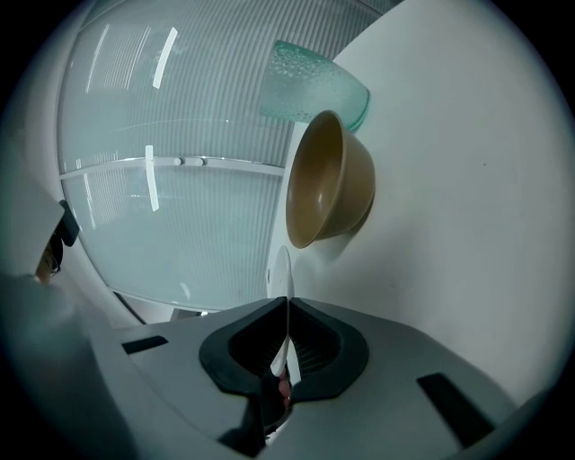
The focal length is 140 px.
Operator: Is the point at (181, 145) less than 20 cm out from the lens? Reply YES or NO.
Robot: NO.
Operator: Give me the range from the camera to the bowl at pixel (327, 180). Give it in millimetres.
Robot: 158 mm.
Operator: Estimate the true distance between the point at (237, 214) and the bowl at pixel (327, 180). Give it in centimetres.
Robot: 56.1 cm.
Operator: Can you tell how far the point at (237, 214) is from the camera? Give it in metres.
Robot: 0.635 m.
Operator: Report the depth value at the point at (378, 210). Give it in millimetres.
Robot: 101 mm.
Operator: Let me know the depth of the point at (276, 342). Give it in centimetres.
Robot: 8.6 cm.
